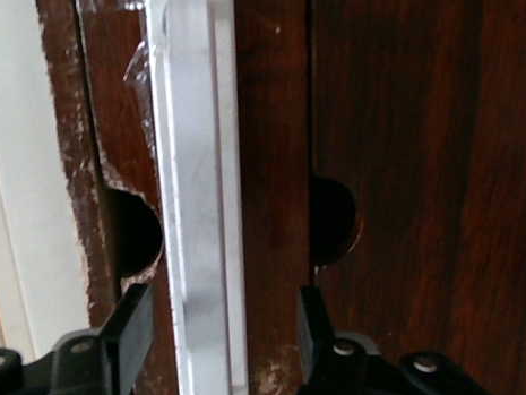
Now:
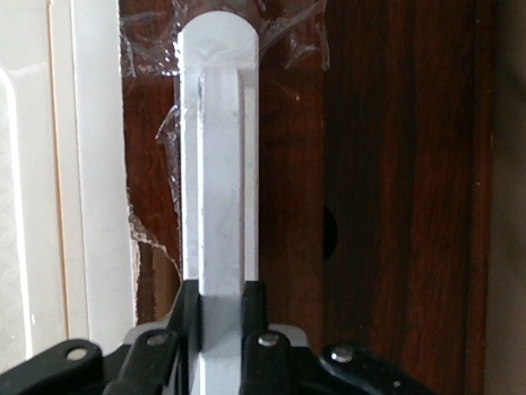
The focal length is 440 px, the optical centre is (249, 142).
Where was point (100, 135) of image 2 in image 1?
[12, 94]
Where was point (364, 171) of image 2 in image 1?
[401, 133]
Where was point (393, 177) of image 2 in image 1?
[441, 140]
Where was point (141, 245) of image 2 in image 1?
[88, 247]
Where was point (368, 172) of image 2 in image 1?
[406, 135]
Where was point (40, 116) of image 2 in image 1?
out of view
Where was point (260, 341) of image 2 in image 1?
on the gripper
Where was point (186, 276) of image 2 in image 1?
moved
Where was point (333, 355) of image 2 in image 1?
on the gripper
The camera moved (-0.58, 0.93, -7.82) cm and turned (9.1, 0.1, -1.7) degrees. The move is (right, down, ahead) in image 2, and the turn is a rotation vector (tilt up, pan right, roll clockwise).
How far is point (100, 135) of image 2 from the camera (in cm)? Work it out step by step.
Match in image 1: (12, 94)
Lens distortion: small
Without the rotation = (12, 94) rotated by (-9.1, -0.1, 1.7) degrees = (13, 157)
Parallax in x = 13 - 100 = -87 px
Pixels from centre = 13 - 249 = -236 px
Depth = (focal length * move right - pixels from centre * move ahead) / parallax = (440 * (-0.58) - (-236) * (-7.82)) / (-87) = (-255.2 - 1845.52) / (-87) = -2100.72 / (-87) = 24.1 cm
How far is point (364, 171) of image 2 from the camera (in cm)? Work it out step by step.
Match in image 1: (401, 133)
Lens distortion: small
Without the rotation = (401, 133) rotated by (-9.1, -0.1, 1.7) degrees = (401, 208)
Parallax in x = 401 - 364 = 37 px
Pixels from centre = 401 - 249 = 152 px
Depth = (focal length * move right - pixels from centre * move ahead) / parallax = (440 * (-0.58) - 152 * (-7.82)) / 37 = (-255.2 - (-1188.64)) / 37 = 933.44 / 37 = 25.2 cm
